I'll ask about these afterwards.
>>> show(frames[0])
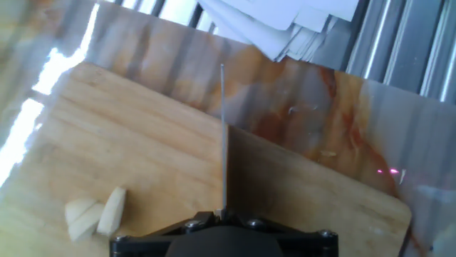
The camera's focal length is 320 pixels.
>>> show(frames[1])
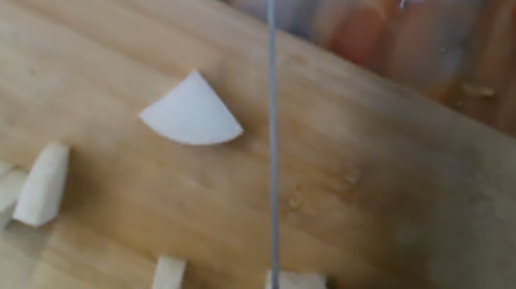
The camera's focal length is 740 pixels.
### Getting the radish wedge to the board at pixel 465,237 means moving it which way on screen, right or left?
Right.

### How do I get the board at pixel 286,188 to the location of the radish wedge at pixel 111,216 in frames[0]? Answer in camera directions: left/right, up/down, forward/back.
Left 0.144 meters, down 0.016 meters, back 0.031 meters.

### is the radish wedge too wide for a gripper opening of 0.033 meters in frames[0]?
Nope.

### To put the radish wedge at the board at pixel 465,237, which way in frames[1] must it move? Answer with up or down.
Down.

